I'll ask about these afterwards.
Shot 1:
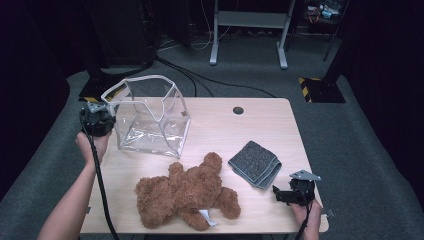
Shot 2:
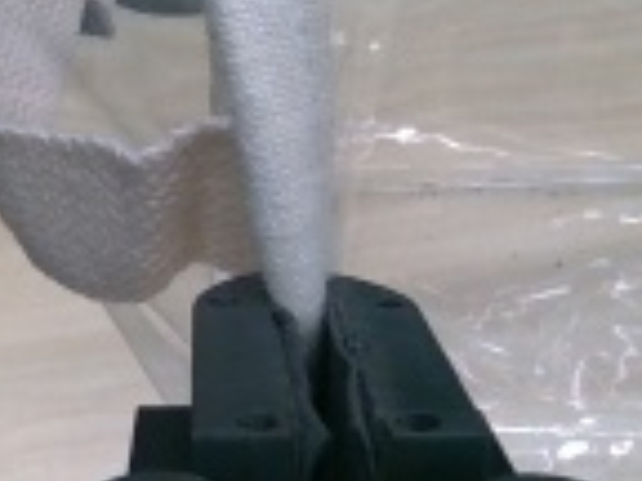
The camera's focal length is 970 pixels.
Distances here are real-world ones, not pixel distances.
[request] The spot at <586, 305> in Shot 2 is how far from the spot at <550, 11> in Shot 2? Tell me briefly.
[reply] Roughly 14.3 centimetres.
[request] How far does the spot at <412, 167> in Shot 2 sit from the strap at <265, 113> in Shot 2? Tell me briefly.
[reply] 24.1 centimetres or so.
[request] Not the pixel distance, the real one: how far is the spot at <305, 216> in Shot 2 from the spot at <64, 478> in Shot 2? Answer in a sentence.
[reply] They're about 18.2 centimetres apart.
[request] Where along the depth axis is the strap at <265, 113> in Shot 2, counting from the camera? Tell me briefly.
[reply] 9.7 centimetres from the camera.
